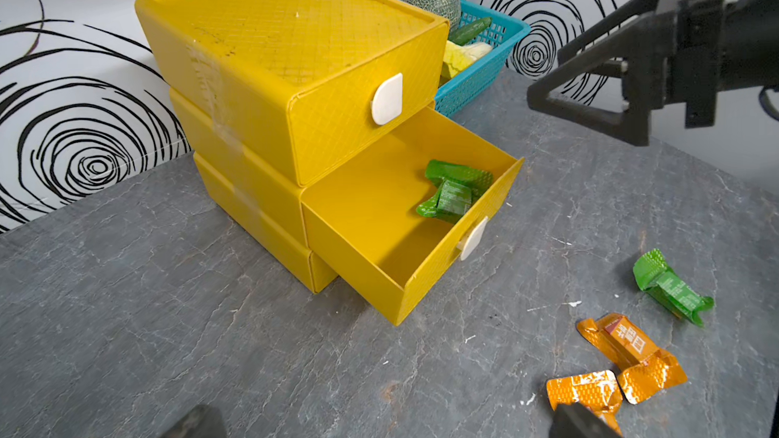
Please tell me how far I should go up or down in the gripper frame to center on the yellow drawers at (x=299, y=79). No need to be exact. 6 centimeters up
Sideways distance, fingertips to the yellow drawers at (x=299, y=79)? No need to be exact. 6 centimeters left
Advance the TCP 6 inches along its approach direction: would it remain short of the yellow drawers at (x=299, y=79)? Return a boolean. True
